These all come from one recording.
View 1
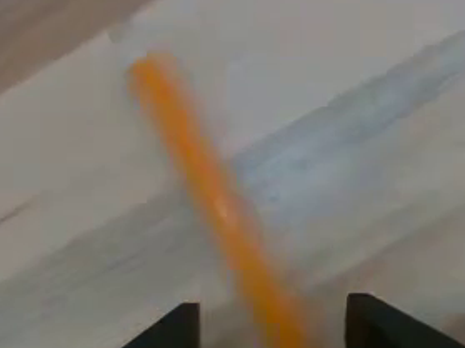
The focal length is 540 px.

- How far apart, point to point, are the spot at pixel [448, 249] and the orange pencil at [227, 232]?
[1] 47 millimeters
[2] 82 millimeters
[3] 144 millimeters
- [1] 47 millimeters
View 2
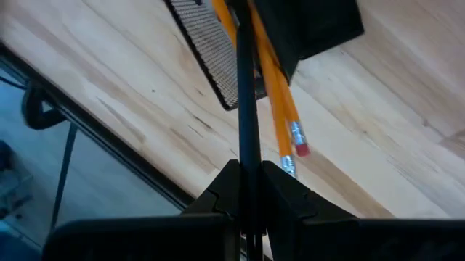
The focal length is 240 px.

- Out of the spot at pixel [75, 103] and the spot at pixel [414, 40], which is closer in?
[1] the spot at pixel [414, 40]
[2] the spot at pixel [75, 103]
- [1] the spot at pixel [414, 40]
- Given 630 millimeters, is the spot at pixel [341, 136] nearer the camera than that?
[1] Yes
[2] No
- [1] Yes
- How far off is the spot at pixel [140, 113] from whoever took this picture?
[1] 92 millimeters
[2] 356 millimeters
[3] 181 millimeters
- [2] 356 millimeters
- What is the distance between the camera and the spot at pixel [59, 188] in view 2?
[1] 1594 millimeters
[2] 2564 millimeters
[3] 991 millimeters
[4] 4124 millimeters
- [2] 2564 millimeters
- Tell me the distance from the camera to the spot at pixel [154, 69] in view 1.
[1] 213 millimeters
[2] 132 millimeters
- [2] 132 millimeters
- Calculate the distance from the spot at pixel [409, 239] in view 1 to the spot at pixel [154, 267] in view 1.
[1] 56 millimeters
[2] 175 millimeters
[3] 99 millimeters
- [1] 56 millimeters
